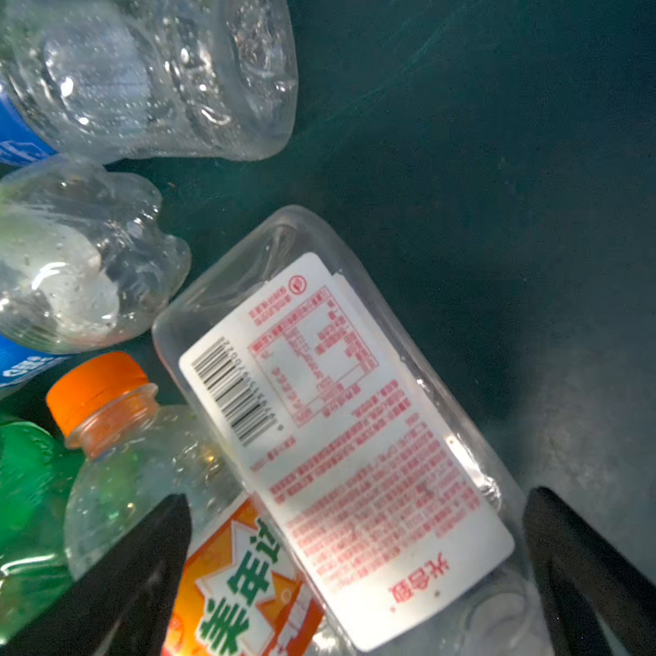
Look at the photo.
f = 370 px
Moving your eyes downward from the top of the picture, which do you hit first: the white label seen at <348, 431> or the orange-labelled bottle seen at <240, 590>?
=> the white label
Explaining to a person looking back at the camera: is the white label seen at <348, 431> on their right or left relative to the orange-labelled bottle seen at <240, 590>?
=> left
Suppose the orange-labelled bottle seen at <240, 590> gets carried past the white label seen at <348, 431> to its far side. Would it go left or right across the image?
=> right
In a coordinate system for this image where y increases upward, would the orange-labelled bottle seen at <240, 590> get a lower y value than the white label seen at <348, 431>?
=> yes
